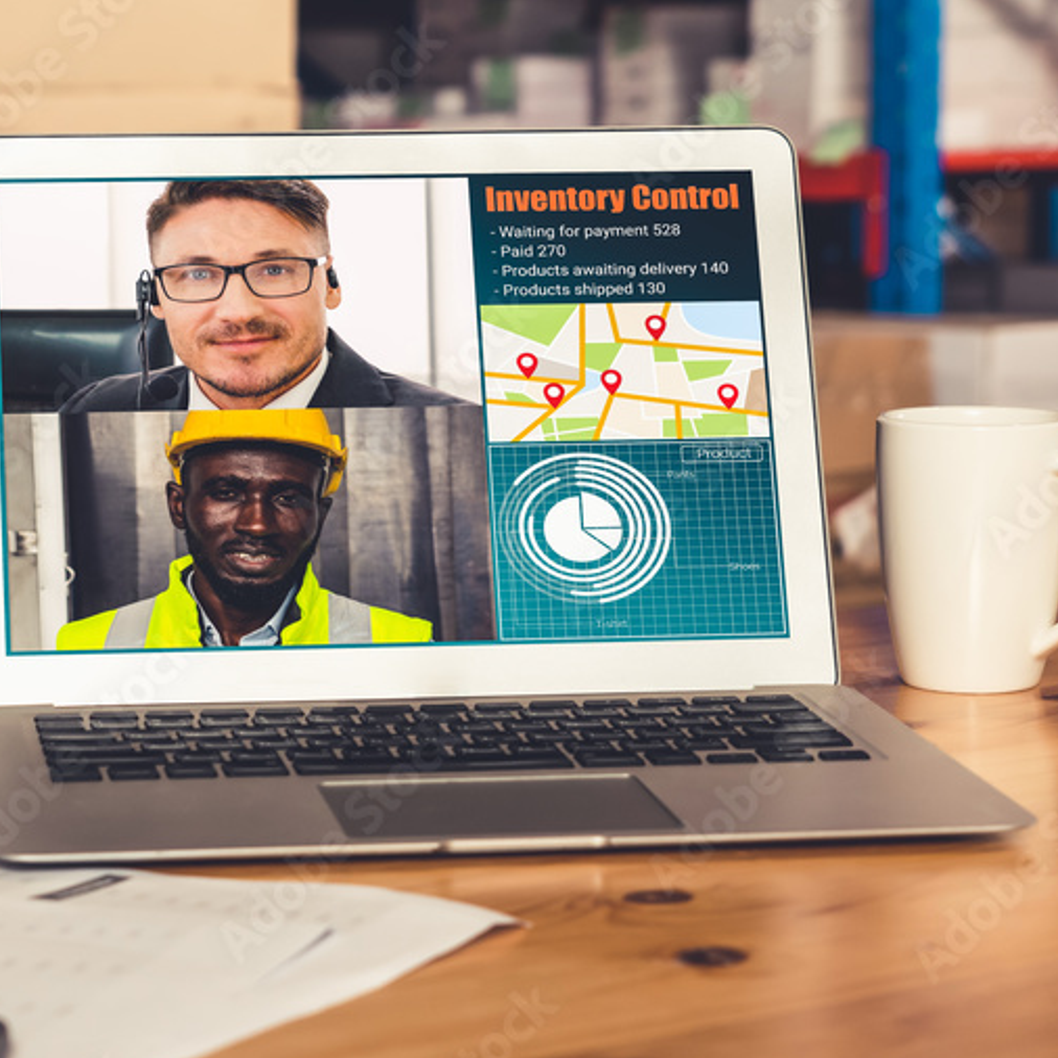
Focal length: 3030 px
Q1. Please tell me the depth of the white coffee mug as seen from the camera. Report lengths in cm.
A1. I'd estimate 107.9cm.

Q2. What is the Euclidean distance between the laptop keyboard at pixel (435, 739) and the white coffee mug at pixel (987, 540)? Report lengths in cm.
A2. They're about 23.2cm apart.

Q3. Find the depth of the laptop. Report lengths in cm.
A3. It's 106.0cm away.

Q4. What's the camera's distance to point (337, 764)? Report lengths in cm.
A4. About 97.2cm.

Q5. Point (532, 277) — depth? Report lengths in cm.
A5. 108.1cm from the camera.

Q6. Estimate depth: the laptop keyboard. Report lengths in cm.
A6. The depth is 98.9cm.

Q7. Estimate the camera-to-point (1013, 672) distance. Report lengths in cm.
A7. 109.5cm.

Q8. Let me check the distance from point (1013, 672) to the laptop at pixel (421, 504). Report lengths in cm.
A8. I'd say 22.8cm.

